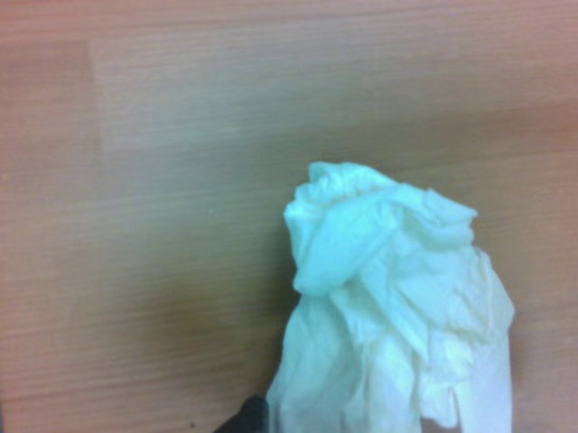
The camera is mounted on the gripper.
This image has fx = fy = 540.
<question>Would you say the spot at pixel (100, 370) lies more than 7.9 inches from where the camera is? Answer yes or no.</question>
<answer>no</answer>
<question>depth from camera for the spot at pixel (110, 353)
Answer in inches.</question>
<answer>Its depth is about 6.1 inches.</answer>
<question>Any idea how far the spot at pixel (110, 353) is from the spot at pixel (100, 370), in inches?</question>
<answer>Straight line: 0.2 inches.</answer>
